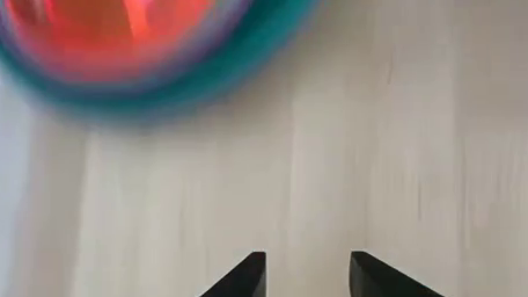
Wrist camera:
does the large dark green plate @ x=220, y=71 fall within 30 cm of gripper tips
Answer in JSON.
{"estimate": true}

